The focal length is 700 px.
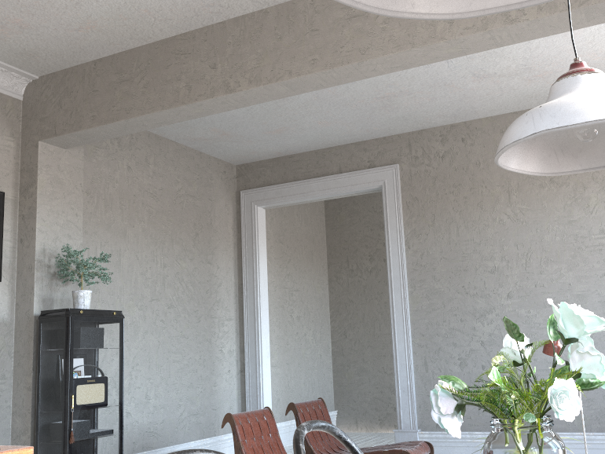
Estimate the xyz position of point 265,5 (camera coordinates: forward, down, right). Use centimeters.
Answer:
(450, -144, -24)

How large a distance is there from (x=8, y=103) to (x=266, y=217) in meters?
3.86

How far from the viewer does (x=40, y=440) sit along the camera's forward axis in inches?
191

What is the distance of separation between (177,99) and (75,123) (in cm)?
95

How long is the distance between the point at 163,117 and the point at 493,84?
114 inches

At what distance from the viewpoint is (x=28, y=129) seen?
17.9ft

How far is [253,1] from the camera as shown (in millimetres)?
4453

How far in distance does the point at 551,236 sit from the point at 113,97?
405 cm

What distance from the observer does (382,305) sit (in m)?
9.59

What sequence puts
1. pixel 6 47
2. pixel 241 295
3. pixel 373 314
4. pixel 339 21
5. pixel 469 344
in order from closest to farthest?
pixel 339 21 < pixel 6 47 < pixel 469 344 < pixel 241 295 < pixel 373 314

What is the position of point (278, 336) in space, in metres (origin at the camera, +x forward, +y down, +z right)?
(8.61, 1.35, -0.30)

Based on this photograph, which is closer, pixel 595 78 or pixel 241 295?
pixel 595 78

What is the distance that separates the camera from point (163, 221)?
6.91 meters

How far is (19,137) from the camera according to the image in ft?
17.9

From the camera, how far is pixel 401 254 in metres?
7.05

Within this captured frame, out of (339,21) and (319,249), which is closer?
(339,21)

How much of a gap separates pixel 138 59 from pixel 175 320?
2.83 metres

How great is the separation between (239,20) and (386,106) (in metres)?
2.19

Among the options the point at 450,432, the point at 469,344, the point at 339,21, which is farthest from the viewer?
the point at 469,344

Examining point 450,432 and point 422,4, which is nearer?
point 422,4

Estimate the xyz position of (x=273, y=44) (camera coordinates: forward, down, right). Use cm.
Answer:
(447, -117, -19)

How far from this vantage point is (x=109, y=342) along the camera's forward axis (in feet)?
17.0

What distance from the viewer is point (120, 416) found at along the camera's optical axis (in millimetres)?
5201
